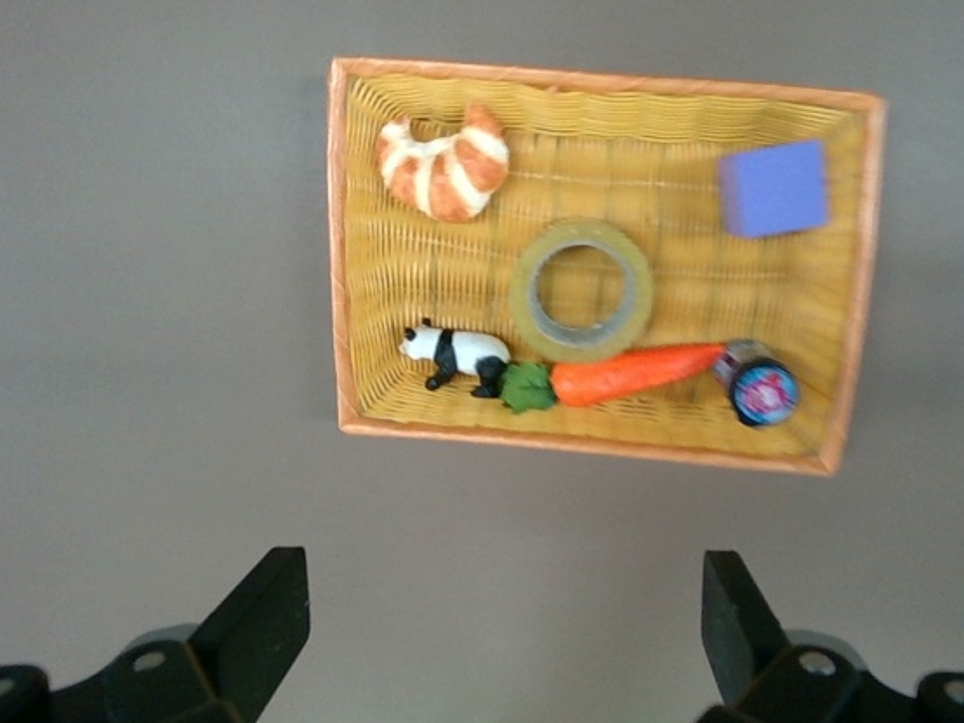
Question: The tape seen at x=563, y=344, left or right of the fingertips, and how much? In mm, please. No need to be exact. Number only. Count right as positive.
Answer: 22

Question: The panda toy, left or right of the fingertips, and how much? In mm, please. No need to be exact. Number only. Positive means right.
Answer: -54

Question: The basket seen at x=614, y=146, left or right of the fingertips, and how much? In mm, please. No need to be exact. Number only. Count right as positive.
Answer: 63

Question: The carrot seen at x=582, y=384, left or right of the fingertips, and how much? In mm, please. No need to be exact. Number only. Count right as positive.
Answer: 38

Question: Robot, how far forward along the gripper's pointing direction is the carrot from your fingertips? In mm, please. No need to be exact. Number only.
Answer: 381

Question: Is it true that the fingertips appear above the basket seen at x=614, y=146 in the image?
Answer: no

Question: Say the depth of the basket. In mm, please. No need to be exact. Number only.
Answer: 543

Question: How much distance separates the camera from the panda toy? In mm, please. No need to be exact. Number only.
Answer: 549

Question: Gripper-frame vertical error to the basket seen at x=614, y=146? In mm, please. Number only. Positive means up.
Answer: 181

